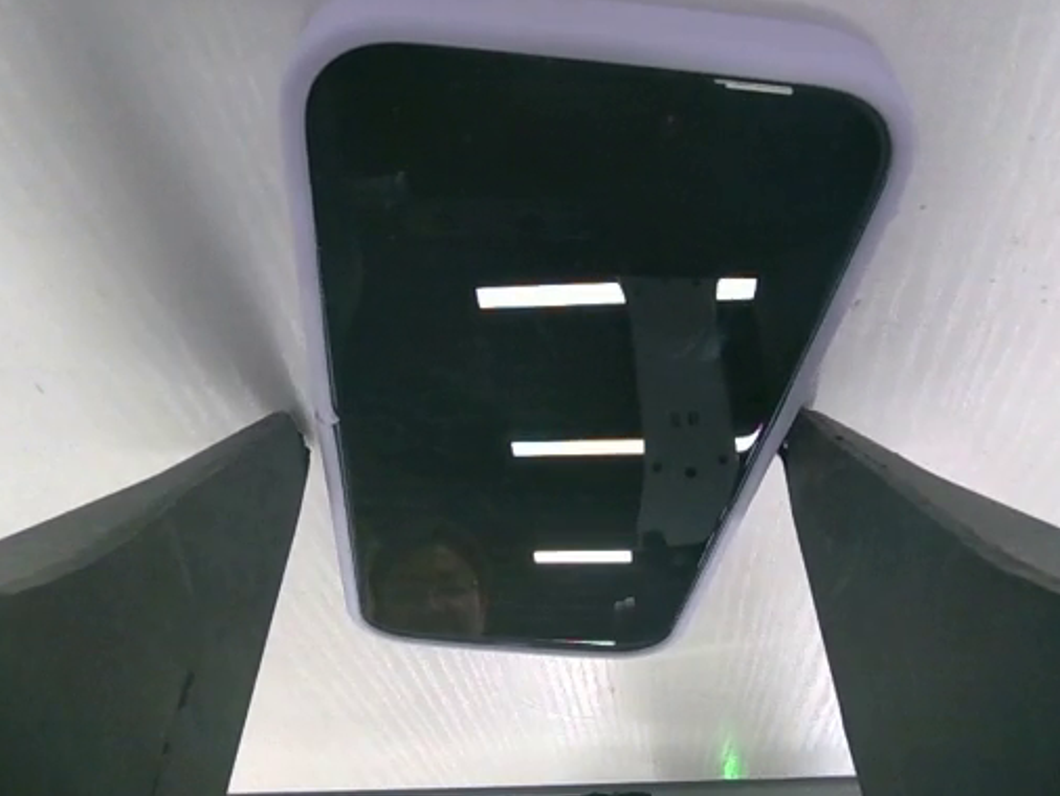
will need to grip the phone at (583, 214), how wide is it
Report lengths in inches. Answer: 2.9
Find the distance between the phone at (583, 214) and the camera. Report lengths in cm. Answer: 10.3
